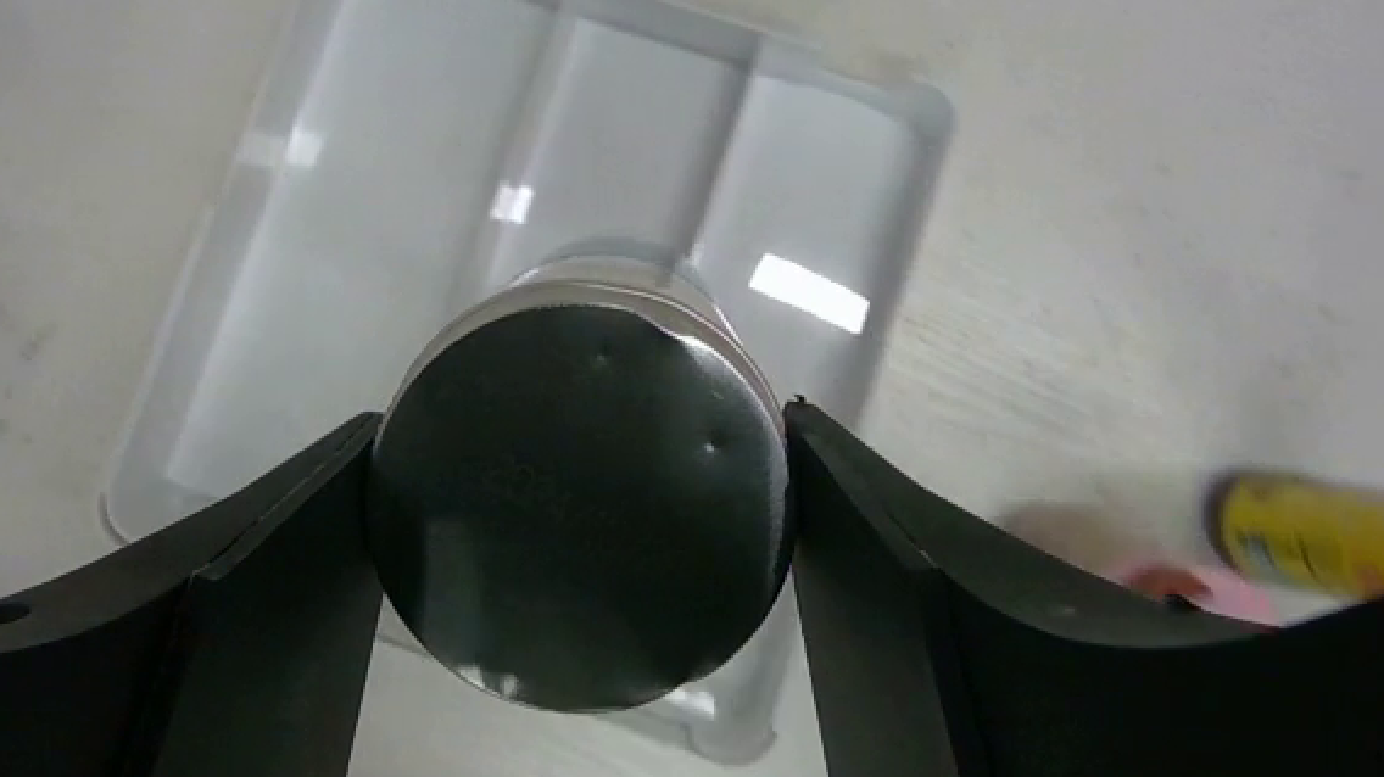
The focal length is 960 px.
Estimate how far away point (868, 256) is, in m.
0.396
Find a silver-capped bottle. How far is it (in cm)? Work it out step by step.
Position in the image: (581, 510)
Edges: (399, 615), (764, 376)
Span in pixels = √((764 − 399)² + (615 − 376)²) = 436 px
Actual span ≈ 5.6 cm
Distance from the camera = focal length × actual span ÷ span in pixels = 960 × 5.6 ÷ 436 = 12.3 cm
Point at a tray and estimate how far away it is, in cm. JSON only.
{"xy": [349, 203], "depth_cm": 40.7}
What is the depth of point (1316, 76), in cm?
39.7
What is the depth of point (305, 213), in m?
0.408
